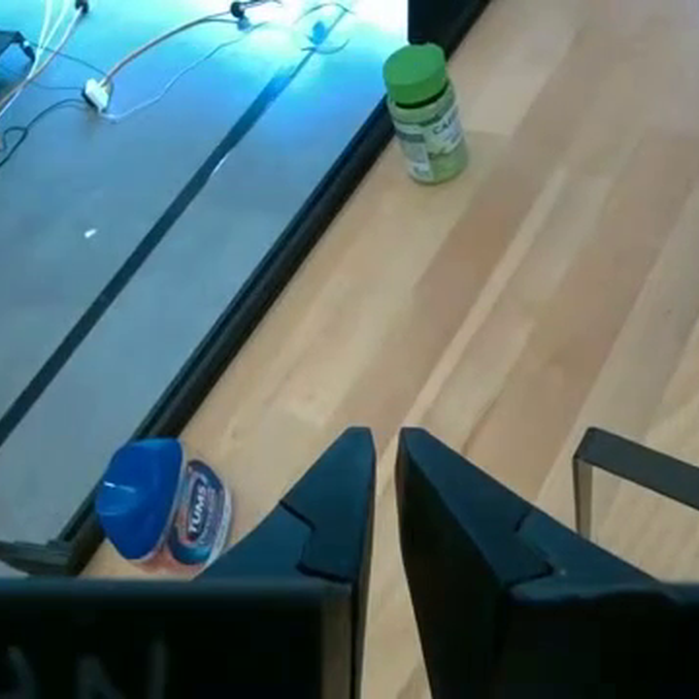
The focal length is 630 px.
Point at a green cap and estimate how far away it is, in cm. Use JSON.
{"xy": [418, 78], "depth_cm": 43.1}
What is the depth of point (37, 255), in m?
2.098
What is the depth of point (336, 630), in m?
0.045
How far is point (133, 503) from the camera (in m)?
0.336
